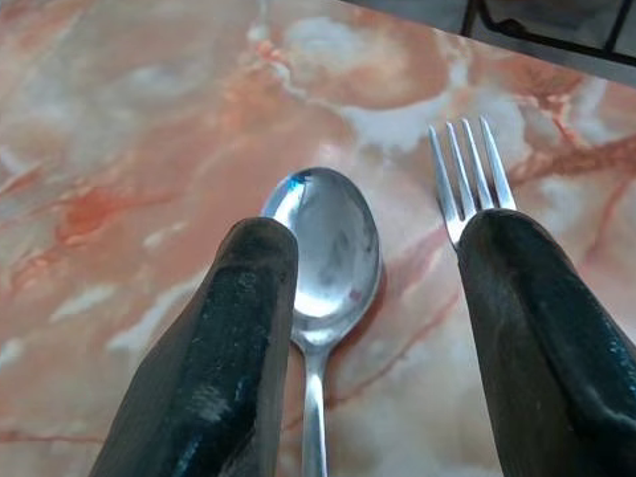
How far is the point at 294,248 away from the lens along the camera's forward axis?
0.102 meters

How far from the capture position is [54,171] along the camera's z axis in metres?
0.245

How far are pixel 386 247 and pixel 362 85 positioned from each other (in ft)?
0.291

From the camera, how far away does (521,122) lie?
19.9cm

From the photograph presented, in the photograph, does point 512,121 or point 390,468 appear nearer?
point 390,468

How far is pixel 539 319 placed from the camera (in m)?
0.069

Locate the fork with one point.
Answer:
(475, 168)

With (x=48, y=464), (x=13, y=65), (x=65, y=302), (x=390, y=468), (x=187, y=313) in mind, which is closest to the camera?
(x=187, y=313)

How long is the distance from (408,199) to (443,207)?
0.013 m

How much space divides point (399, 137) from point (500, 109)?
0.042 m

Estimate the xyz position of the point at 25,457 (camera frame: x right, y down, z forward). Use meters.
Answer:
(-0.087, 0.065, 0.165)

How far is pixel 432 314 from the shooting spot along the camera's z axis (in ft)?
0.529

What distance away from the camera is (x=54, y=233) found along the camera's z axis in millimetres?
220

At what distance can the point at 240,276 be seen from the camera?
0.078m

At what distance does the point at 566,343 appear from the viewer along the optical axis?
6.5 cm

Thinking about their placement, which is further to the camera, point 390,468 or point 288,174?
point 288,174

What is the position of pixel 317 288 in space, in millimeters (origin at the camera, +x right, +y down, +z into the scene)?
(0, 15, 159)

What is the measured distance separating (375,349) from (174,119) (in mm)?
151

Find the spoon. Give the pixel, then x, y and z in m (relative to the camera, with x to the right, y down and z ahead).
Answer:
(321, 247), at (0.001, 0.002, 0.163)
